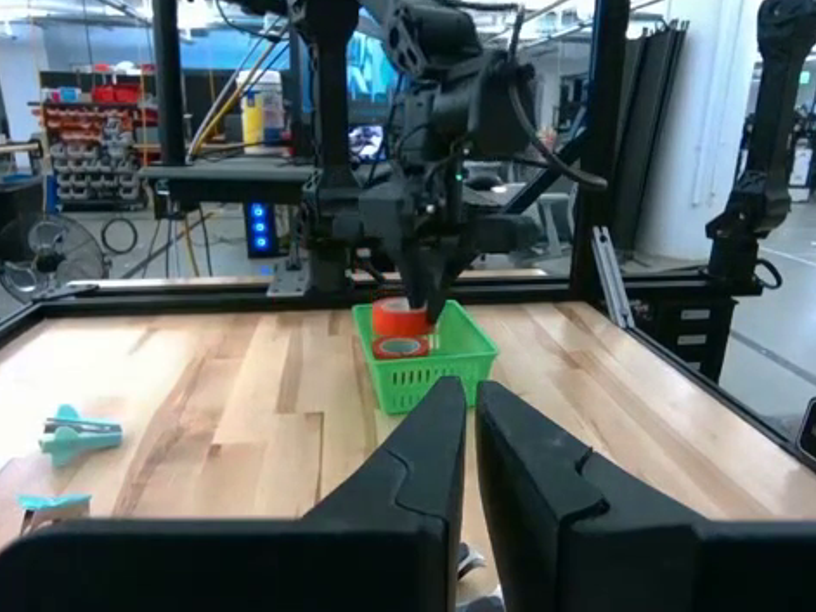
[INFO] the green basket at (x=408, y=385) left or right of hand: Left.
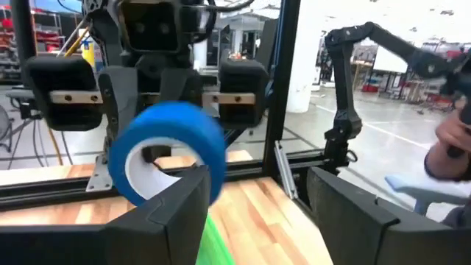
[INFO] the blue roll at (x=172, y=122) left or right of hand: Left.
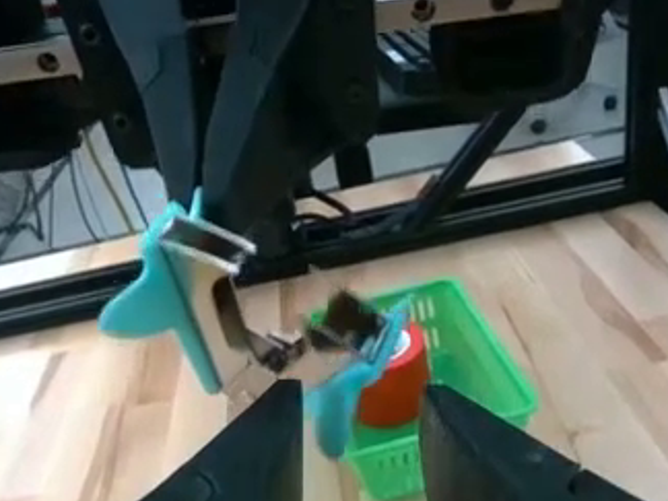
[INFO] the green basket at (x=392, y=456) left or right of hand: Right.
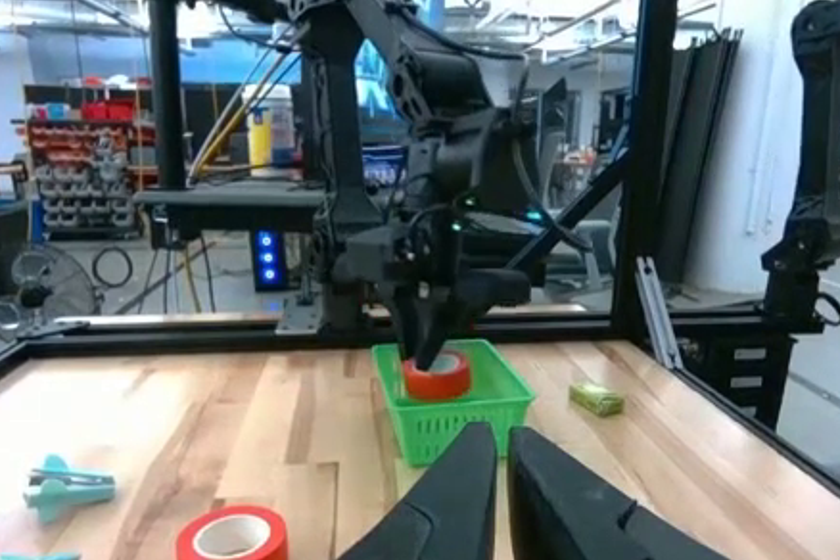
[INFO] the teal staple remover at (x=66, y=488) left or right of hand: Left.
